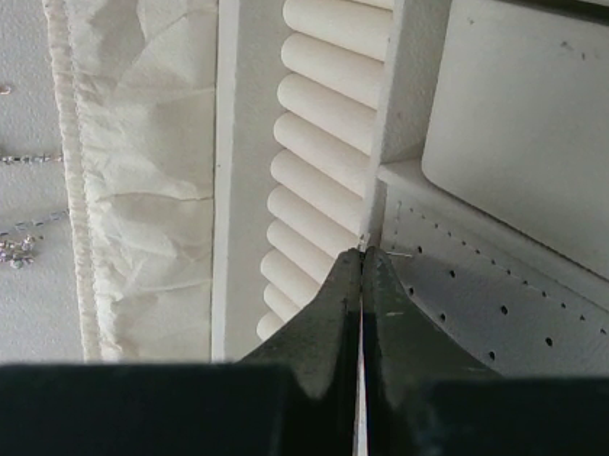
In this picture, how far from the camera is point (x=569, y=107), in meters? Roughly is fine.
0.10
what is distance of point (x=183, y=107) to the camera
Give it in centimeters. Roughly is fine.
20
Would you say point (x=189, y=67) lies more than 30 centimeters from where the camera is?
No.
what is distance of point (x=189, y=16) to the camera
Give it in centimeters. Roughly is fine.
19
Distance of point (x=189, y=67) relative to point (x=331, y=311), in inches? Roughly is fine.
5
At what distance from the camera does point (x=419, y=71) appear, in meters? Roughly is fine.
0.13
